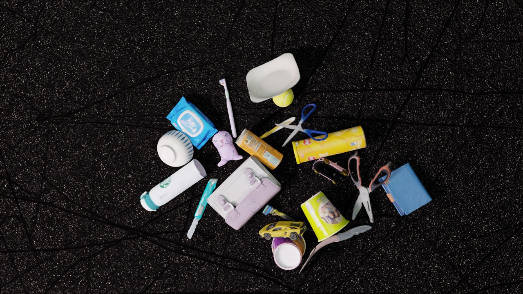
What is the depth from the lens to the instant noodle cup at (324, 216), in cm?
114.3
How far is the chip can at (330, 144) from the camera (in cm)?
113.9
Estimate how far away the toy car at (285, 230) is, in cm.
115.9
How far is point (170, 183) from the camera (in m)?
1.17
